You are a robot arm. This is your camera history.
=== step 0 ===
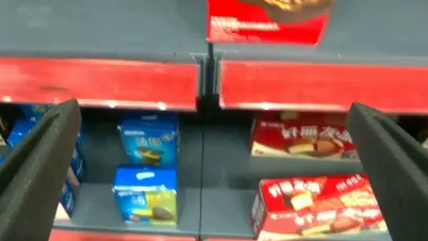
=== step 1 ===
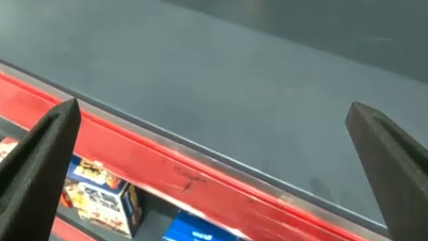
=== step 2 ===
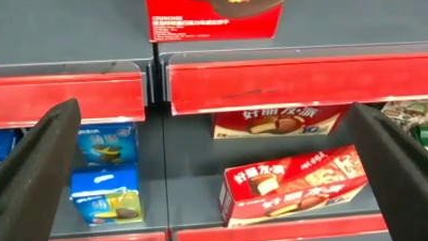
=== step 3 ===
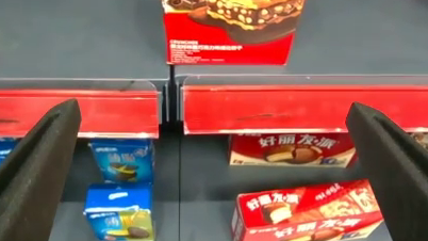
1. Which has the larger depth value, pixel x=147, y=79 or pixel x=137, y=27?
Pixel x=137, y=27
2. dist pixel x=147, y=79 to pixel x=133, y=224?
316 mm
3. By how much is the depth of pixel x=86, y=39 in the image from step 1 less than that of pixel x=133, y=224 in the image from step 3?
193 mm
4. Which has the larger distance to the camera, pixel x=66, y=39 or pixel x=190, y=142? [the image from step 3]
Pixel x=190, y=142
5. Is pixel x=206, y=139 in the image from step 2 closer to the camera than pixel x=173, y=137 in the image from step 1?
No
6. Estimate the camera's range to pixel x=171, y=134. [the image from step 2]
667 mm
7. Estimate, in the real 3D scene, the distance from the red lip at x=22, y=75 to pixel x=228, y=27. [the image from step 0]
181 mm
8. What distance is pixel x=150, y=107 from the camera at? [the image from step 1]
281 mm
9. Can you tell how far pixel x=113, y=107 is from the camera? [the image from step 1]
278 mm
